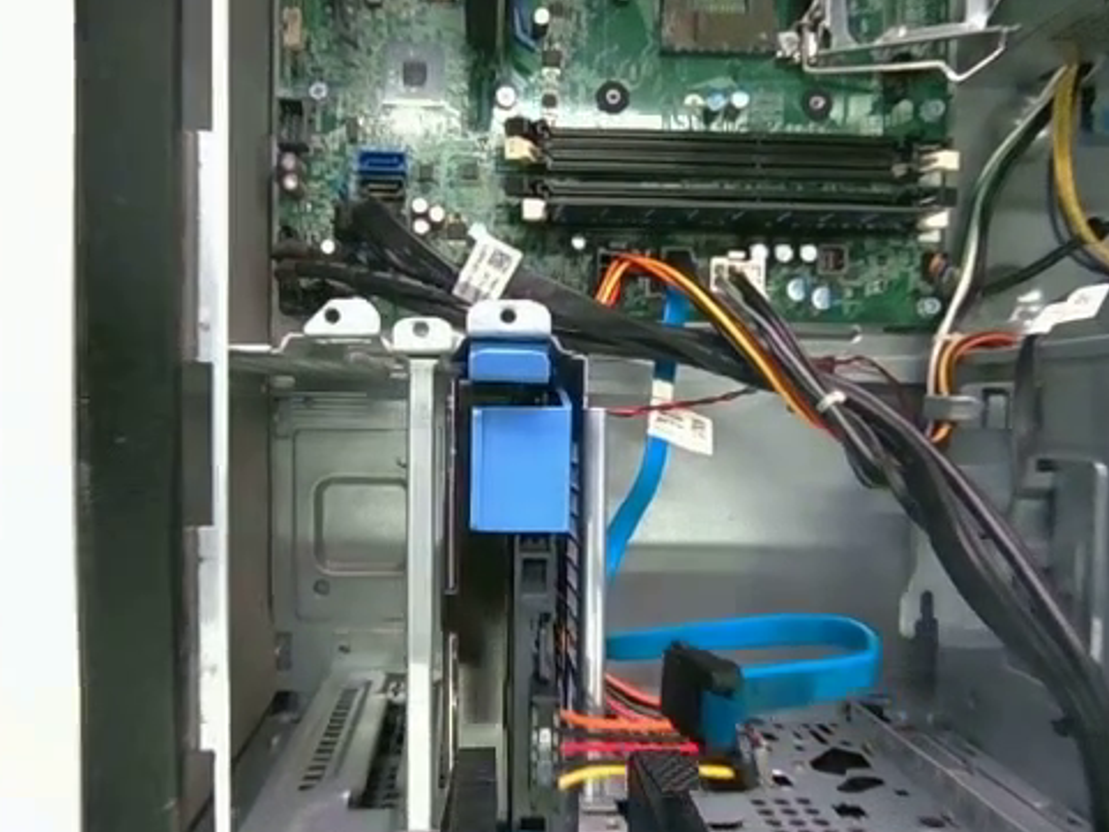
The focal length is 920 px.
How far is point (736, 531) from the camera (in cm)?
35.8
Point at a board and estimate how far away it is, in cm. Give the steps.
Position in the image: (383, 70)
Endpoints: (283, 93), (949, 103)
Size in pixels = sqrt((949 - 283)^2 + (103 - 93)^2) = 666 px
Physical size: about 24.4 cm
Depth = focal length * physical size / size in pixels = 920 * 24.4 / 666 = 33.7 cm
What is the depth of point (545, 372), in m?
0.189
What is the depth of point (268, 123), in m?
0.315
